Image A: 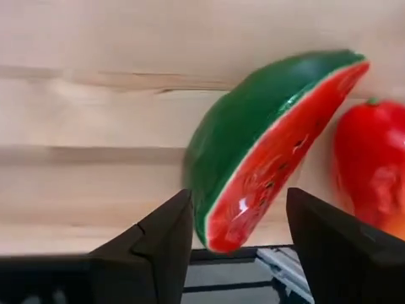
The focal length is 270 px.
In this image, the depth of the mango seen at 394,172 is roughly 0.13 meters.
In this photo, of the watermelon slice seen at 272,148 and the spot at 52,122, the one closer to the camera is the watermelon slice seen at 272,148.
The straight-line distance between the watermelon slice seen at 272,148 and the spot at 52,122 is 0.11 meters.
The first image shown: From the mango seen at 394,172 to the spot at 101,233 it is 0.19 meters.
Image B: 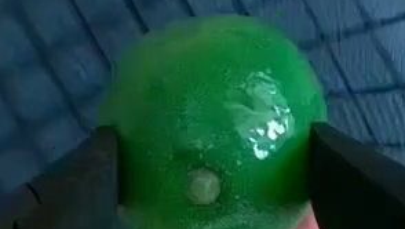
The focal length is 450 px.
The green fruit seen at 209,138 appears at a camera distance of 0.09 meters.
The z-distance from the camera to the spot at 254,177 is 0.09 meters.
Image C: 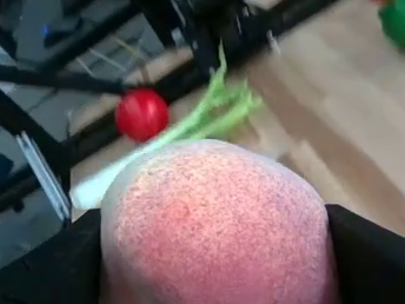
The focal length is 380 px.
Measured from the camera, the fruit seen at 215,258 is 0.08 meters away.
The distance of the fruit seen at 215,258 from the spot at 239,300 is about 0.01 meters.
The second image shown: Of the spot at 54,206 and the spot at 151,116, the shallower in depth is the spot at 54,206.
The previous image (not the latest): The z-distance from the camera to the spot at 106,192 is 0.09 meters.
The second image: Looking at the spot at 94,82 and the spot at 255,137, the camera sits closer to the spot at 255,137.
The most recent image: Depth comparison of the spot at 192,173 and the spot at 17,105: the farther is the spot at 17,105.
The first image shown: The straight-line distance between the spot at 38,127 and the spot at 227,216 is 0.11 meters.
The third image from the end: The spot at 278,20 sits 0.13 meters from the camera.
